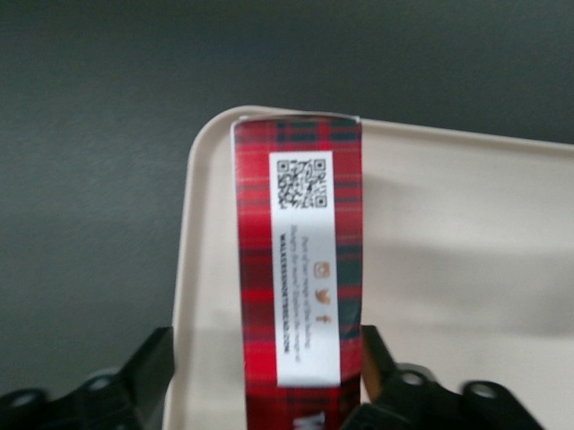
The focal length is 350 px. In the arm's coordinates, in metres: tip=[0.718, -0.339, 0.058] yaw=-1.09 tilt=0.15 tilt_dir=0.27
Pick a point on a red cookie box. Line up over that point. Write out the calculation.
Red cookie box: at (300, 269)
Going straight down, the gripper lands at: (263, 330)
Gap right in the image: about 0.014 m
Gap up in the image: about 0.036 m
Image right, in the arm's axes = (cos(yaw), sin(yaw)) = (cos(-1.09), sin(-1.09)) = (0.462, -0.887)
Image up, in the arm's axes = (-sin(yaw), cos(yaw)) = (0.887, 0.462)
Move = gap right * image right + gap up * image up = 0.014 * (0.462, -0.887) + 0.036 * (0.887, 0.462) = (0.038, 0.004) m
Goal = tip + move = (0.718, -0.339) + (0.038, 0.004) = (0.756, -0.335) m
Length of the move = sqrt(0.038^2 + 0.004^2) = 0.038 m
Lined up already (within 0.02 m)? 0.038 >= 0.02, so no
